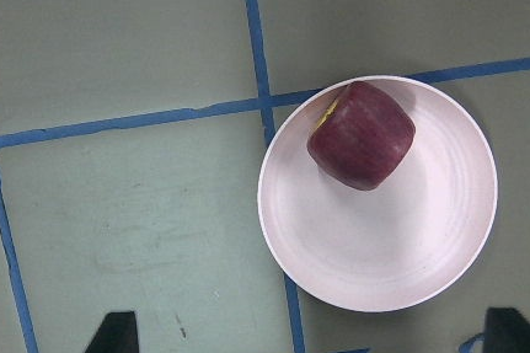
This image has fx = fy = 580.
Prompt: Is the tool tip left of the apple? Reply YES or NO.
Response: YES.

Prompt: How far must I push the gripper forward so the fingertips line up with the plate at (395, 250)? A rough figure will do.
Response: About 33 centimeters.

Prompt: How far forward along the tool axis does the apple sit relative to the gripper's fingertips? A rough figure will do.
Response: About 26 centimeters.

Prompt: Relative to where the hand is now, is the plate left or right?
Response: Right.

Prompt: In the hand cam, gripper up or down to aim squarely at the apple?
Response: Up.

